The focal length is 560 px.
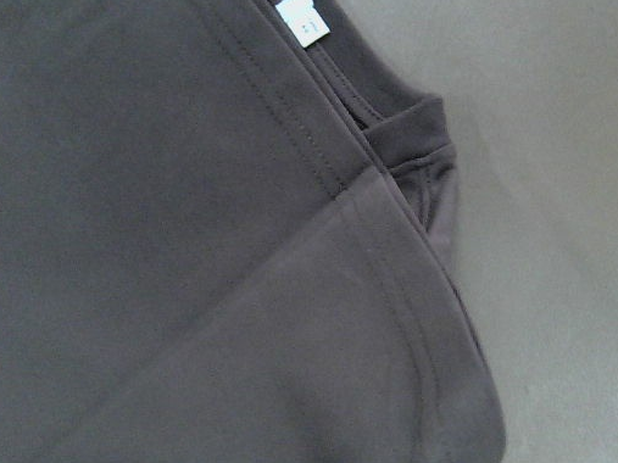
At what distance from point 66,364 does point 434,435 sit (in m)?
0.160

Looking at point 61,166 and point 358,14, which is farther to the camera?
point 61,166

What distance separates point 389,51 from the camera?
0.214 metres

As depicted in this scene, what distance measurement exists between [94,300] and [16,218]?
0.050 metres

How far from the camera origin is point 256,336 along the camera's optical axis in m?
0.217

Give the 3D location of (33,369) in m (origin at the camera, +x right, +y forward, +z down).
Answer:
(-0.120, 0.250, 0.061)

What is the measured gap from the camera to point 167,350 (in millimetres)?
232

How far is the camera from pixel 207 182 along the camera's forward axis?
0.234m

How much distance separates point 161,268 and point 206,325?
0.107 feet

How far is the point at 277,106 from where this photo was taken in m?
0.223

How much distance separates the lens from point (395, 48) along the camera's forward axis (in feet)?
0.702

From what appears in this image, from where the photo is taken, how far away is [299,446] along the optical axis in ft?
0.653

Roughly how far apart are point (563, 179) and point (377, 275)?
0.260ft

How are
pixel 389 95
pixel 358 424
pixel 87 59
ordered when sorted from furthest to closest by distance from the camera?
1. pixel 87 59
2. pixel 389 95
3. pixel 358 424

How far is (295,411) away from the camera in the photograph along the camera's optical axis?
0.665 ft

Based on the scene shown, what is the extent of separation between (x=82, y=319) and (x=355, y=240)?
12.5cm

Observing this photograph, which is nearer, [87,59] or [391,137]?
[391,137]

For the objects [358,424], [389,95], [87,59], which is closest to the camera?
[358,424]

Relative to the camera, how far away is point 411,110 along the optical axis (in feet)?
0.692

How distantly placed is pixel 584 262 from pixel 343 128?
4.13 inches

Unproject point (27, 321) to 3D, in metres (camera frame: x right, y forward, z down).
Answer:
(-0.123, 0.251, 0.039)

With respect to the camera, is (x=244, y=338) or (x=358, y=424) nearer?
(x=358, y=424)

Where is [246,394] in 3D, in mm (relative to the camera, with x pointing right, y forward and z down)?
(-23, 213, 62)
